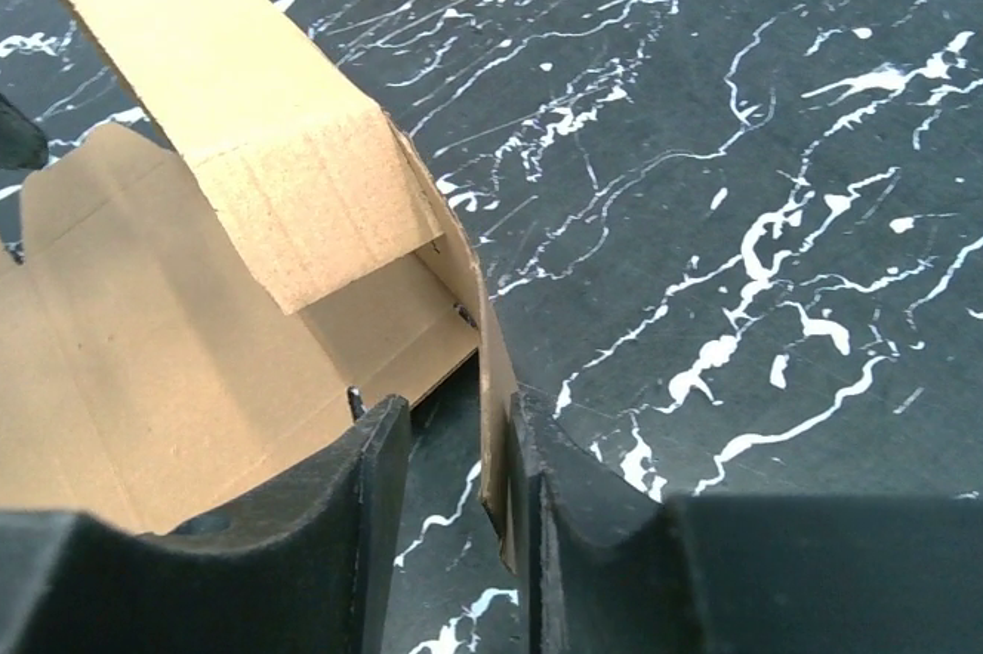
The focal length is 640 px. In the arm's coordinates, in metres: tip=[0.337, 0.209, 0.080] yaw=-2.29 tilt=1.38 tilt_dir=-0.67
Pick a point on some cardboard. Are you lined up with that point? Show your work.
Cardboard: at (105, 417)
Spot straight below the gripper: (511, 482)
Offset right in the image ≈ -0.163 m
Offset up in the image ≈ 0.036 m
Image right, in the arm's axes = (cos(yaw), sin(yaw)) = (cos(-2.29), sin(-2.29)) = (-0.659, -0.752)
Image up, in the arm's axes = (-sin(yaw), cos(yaw)) = (0.752, -0.659)
Move = offset right × image right + offset up × image up = -0.163 × (-0.659, -0.752) + 0.036 × (0.752, -0.659) = (0.134, 0.099) m
Goal = tip + move = (0.337, 0.209) + (0.134, 0.099) = (0.471, 0.308) m
Distance to move = √(0.134² + 0.099²) = 0.167 m
Lined up (within 0.02 m)? 0.167 ≥ 0.02, so no
